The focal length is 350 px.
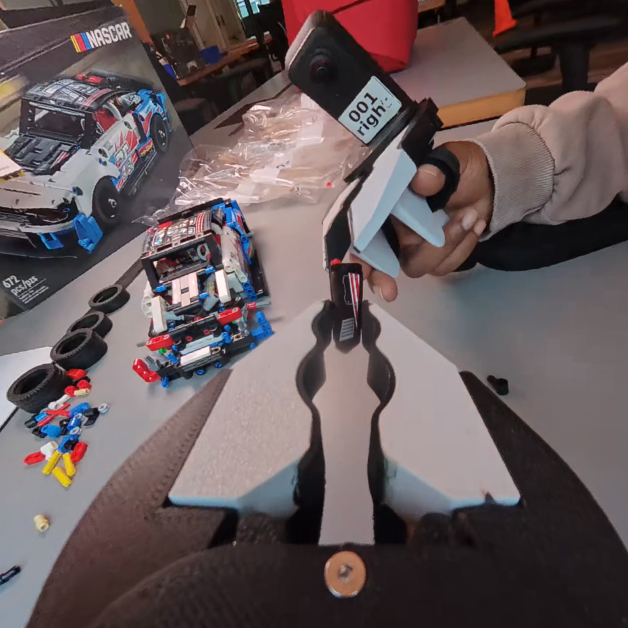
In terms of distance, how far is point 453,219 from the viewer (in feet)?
0.807

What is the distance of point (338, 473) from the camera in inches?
8.01

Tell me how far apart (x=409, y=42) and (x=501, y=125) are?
2.500ft

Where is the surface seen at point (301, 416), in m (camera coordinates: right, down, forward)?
(-0.002, 0.024, 0.080)

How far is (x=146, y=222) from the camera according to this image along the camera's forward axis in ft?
1.968

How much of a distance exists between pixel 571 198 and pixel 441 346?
0.160 metres

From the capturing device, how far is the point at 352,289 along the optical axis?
14.9cm

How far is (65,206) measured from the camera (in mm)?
536

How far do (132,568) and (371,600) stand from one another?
3.7cm

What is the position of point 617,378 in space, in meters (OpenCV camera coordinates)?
(0.186, 0.039, 0.190)

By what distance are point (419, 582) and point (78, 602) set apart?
49mm

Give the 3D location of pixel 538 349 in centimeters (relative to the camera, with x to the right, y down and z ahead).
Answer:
(15.6, 2.5, 22.2)

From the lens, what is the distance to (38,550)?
0.230 m

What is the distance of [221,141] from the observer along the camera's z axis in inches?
33.09

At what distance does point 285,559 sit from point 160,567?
0.020m

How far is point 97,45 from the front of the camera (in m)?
0.545

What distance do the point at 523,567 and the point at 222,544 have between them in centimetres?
5.0

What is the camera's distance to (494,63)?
0.689 m
